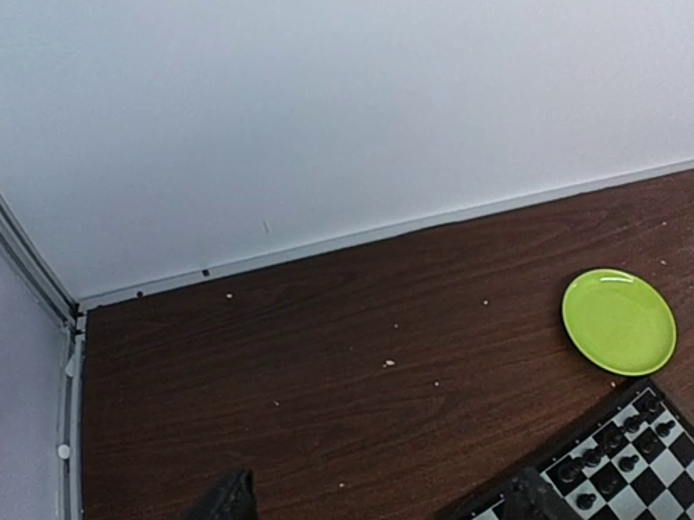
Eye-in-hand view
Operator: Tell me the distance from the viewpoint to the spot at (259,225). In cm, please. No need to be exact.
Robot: 59 centimetres
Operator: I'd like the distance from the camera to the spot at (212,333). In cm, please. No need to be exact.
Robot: 53 centimetres
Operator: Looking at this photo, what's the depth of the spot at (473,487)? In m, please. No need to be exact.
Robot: 0.40 metres
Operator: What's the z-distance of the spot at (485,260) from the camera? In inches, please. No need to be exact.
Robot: 23 inches
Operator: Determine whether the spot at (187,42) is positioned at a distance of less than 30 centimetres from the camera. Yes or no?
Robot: no
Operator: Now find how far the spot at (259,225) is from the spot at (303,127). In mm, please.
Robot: 145 millimetres
